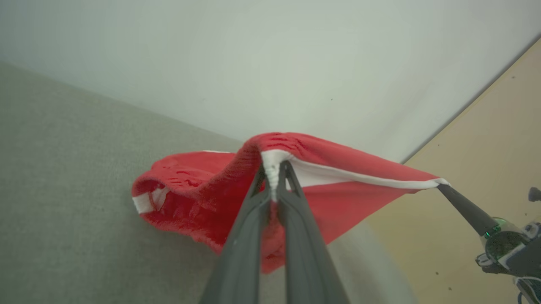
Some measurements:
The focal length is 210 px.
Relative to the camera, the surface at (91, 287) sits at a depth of 15 cm.
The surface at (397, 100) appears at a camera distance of 83 cm.
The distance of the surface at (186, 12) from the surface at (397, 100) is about 81 cm.
